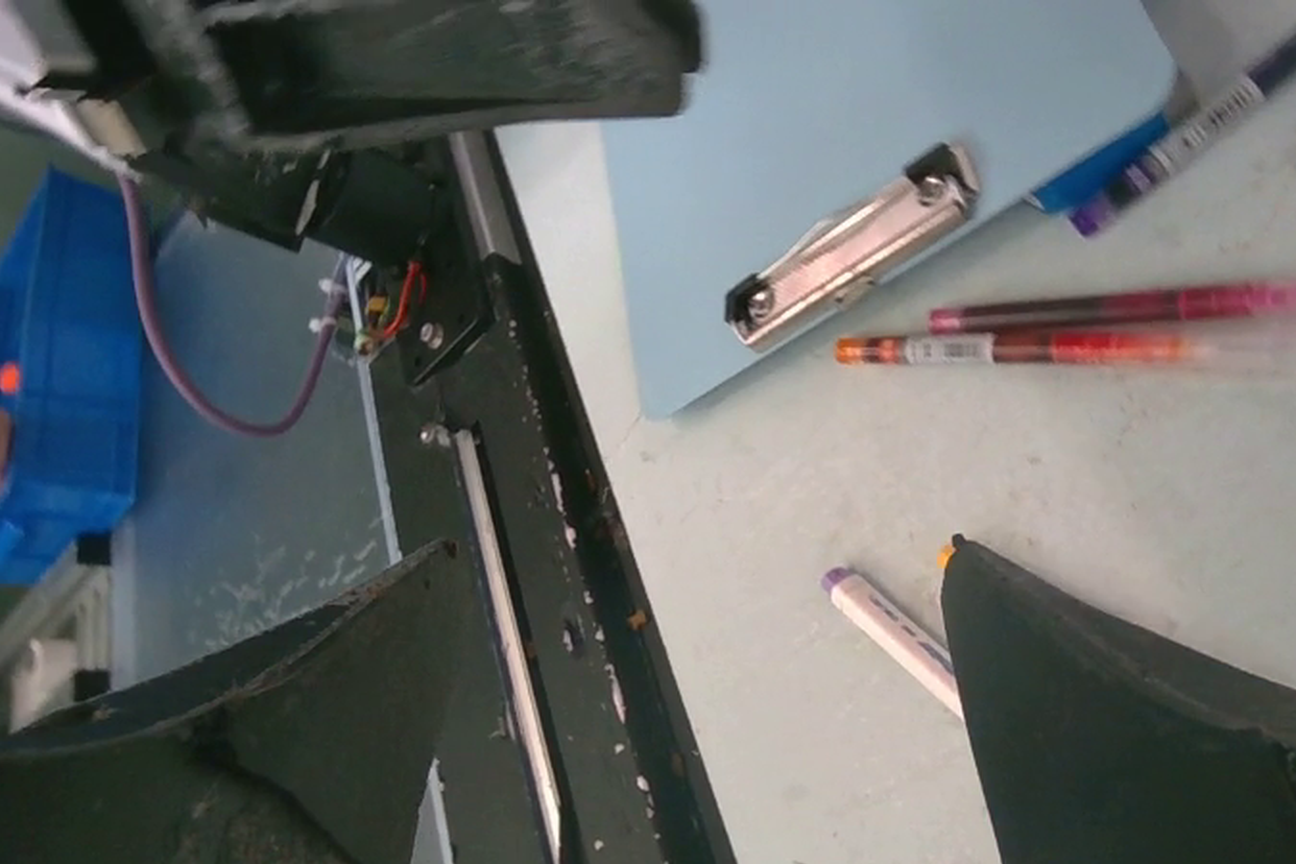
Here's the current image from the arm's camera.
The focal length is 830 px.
Prompt: Which half of the photo should I crop off to keep the silver clip at pixel <884, 229>, right or left?
A: left
B: right
Response: A

Prompt: If only the left half of the picture were blacked out, would the silver clip at pixel <884, 229> be mostly blacked out too?
A: no
B: yes
Response: A

